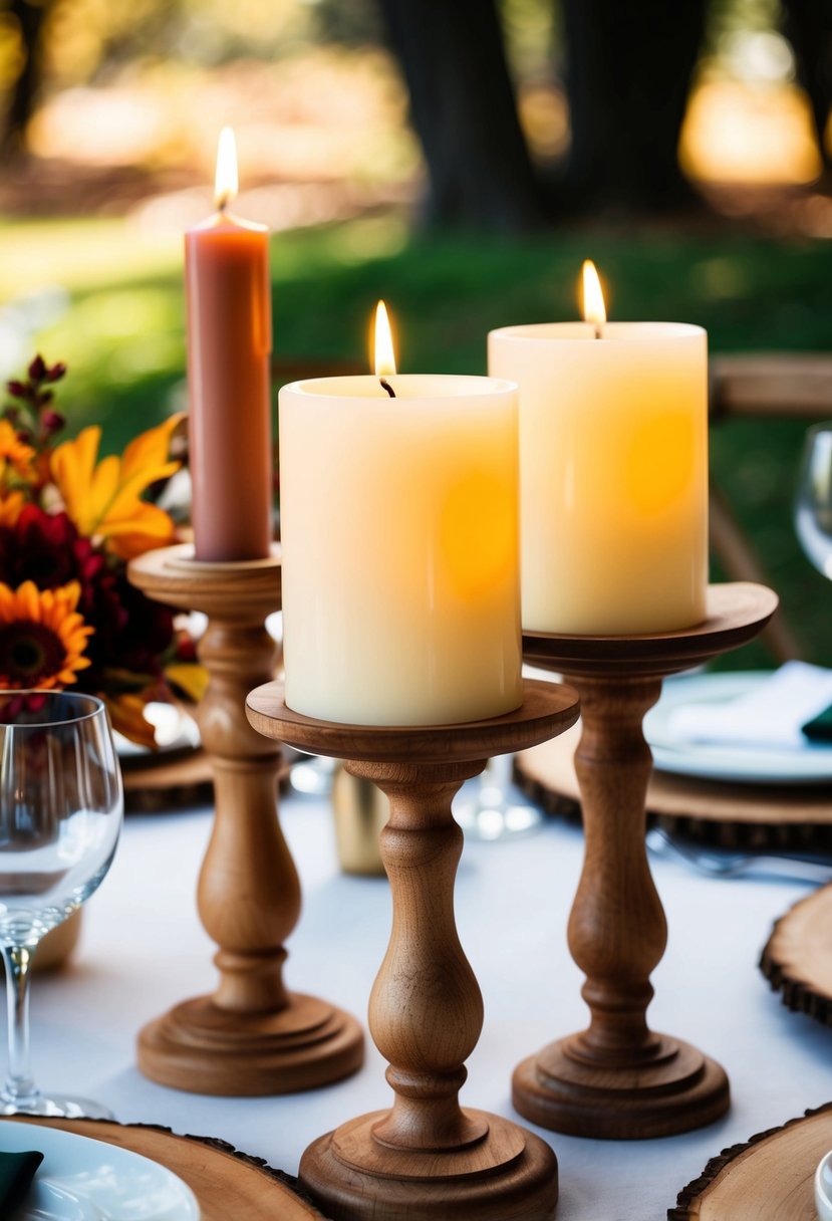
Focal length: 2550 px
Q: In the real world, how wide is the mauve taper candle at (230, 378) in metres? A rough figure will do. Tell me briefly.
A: Approximately 0.03 m.
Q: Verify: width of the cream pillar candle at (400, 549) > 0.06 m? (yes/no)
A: Yes
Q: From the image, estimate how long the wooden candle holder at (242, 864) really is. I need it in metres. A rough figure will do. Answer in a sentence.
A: That's around 0.23 m.
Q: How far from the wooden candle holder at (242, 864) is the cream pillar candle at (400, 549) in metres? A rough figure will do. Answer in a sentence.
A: I'd say 0.24 m.
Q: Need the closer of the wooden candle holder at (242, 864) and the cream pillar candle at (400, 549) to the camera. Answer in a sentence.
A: The cream pillar candle is in front.
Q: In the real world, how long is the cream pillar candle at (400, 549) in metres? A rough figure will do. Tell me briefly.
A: Estimated 0.13 m.
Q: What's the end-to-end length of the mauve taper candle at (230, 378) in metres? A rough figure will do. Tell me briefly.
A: close to 0.18 m
